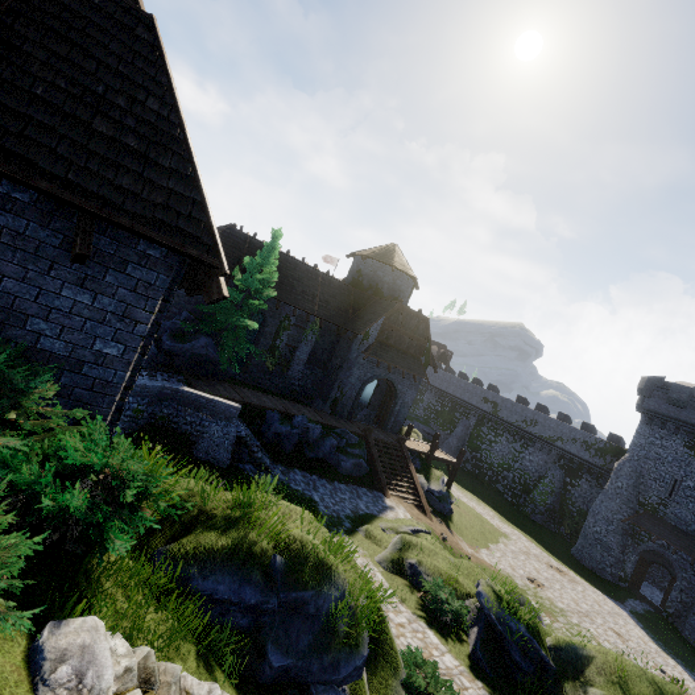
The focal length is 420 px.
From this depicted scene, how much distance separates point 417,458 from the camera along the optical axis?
31.0 meters

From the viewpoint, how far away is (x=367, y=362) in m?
29.7

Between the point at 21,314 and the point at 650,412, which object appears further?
the point at 650,412

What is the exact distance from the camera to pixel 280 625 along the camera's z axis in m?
6.71

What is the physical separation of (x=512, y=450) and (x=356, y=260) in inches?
1202

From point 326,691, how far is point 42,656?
4.75m

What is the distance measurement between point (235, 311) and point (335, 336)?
29.9ft

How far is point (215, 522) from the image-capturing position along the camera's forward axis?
7.38 m

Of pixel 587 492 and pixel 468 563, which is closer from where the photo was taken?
pixel 468 563

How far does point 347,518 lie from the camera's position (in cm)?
1958

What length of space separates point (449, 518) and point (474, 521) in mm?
4947

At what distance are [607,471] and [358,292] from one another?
2954 centimetres

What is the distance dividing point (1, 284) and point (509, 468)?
51.7 metres

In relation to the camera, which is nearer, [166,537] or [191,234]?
[191,234]

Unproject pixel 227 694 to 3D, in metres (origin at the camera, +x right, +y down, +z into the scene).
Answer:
(-1.38, 3.96, 5.09)

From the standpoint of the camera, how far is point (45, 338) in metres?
5.51

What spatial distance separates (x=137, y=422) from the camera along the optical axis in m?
16.9

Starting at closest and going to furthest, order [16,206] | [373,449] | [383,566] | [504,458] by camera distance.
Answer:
[16,206] < [383,566] < [373,449] < [504,458]

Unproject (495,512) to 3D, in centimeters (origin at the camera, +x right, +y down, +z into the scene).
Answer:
(1348, 1493, 3960)

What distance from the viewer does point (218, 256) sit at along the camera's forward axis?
5769mm

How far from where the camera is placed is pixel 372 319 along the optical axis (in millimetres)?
29747

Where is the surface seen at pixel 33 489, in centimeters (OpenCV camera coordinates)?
(-303, 136, 415)

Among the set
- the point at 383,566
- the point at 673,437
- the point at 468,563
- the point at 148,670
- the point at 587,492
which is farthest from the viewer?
the point at 587,492
